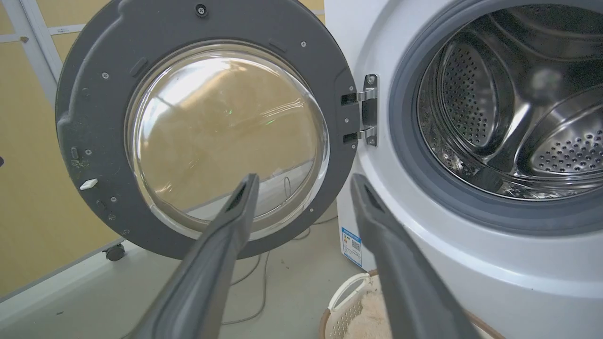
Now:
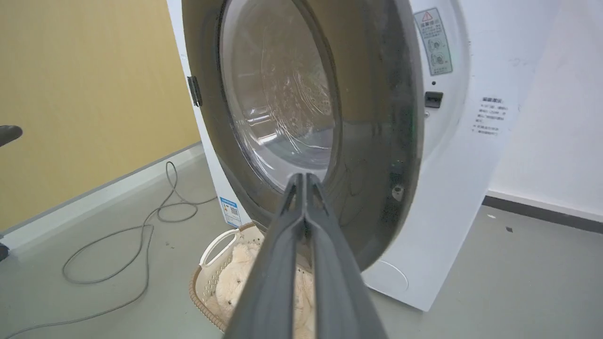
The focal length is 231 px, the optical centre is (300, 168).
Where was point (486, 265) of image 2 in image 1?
out of view
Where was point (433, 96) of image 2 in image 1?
out of view
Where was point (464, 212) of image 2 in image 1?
out of view
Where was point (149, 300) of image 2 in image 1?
[266, 321]
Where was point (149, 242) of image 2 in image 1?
[267, 257]
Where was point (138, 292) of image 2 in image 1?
[256, 309]
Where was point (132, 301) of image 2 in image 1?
[251, 318]
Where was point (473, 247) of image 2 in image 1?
out of view
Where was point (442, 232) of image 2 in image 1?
out of view
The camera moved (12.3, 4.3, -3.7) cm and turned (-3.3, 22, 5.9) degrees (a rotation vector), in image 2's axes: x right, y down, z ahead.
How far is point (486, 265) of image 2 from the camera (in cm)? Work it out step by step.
Same point in image 1: out of view, so can't triangulate
Estimated depth ~ 63.0 cm
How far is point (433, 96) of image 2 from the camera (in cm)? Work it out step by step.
Same point in image 1: out of view, so can't triangulate
Estimated depth ~ 31.9 cm
